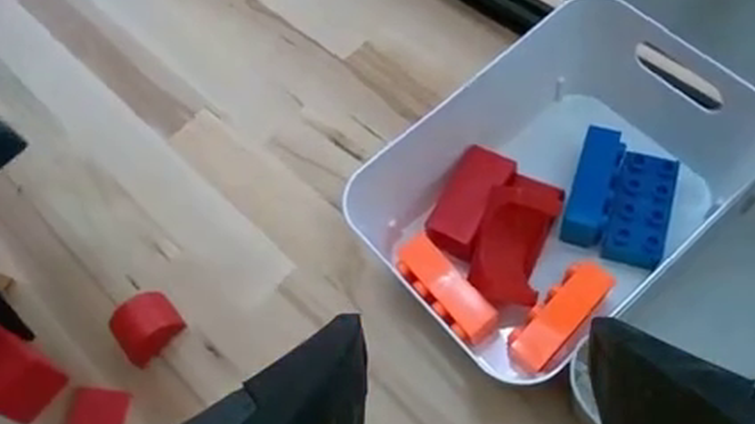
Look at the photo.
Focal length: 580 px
With pixel x growing to the right, is the gripper's x-coordinate smaller or larger than the small red block at pixel (145, 325)'s in the camera image?
Larger.
A lid slides in horizontally and hides the small red block at pixel (145, 325) only after hiding the blue brick at pixel (592, 184). From which side of the image does it enter: left or right?
Right.
Sweeping a ruler's edge top-to-bottom across the picture, which object does it meet first, the blue brick at pixel (592, 184) or the small red block at pixel (145, 325)?
The blue brick.
If this photo were turned upside down, which would then appear lower in it: the blue brick at pixel (592, 184) or the small red block at pixel (145, 325)?
The blue brick.
